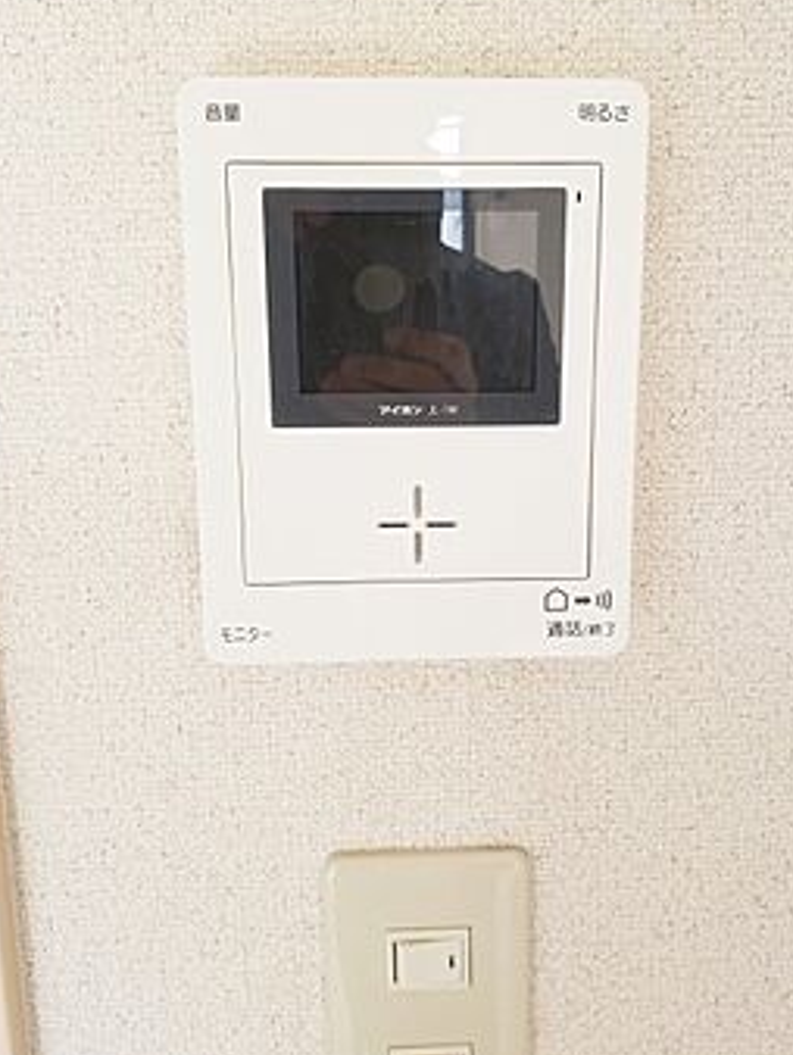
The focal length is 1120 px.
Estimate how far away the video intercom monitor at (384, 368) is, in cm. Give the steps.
Opposite edges: (413, 77), (413, 660)
Real size ≈ 17.1 cm
Size in pixels = 660 − 77 = 583 px
Depth = focal length × real size ÷ size in pixels = 1120 × 17.1 ÷ 583 = 32.9 cm
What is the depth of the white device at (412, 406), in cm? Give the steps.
Opposite edges: (408, 74), (404, 661)
Real size ≈ 17.2 cm
Size in pixels = √((408 − 404)² + (661 − 74)²) = 587 px
Depth = focal length × real size ÷ size in pixels = 1120 × 17.2 ÷ 587 = 32.8 cm
